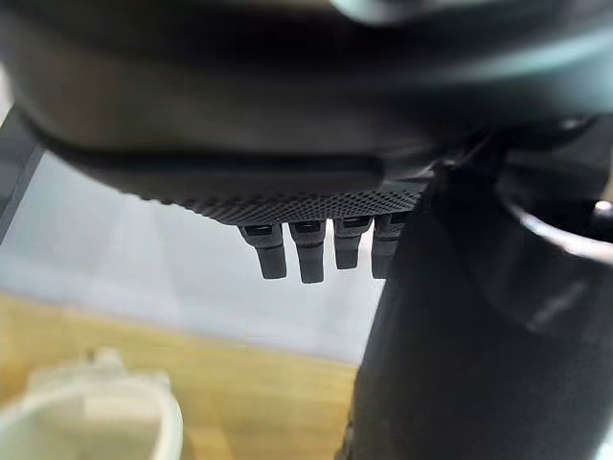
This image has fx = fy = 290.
(1) does point column 532, row 168 exceed 10 cm in distance from the camera
Return a boolean.
Solution: false
(2) Need the closer of point column 497, row 332 and point column 378, row 269 to the camera. Reply in plain English.
Solution: Point column 497, row 332 is nearer.
(3) Let me know the depth of point column 99, row 401. Measure in centimeters. Reply in plain English.
Solution: Maybe 16.2 cm.
(4) What's the range from the camera to point column 533, row 330 in centimeters? Reply in plain English.
Solution: It's about 5.8 cm away.
(5) Estimate how far from the lens point column 139, row 444 is. Measure in centimeters. Reply in plain English.
Solution: The depth is 15.9 cm.
(6) Is point column 64, row 430 nearer than 30 cm to the camera or not? Return a boolean.
Solution: true
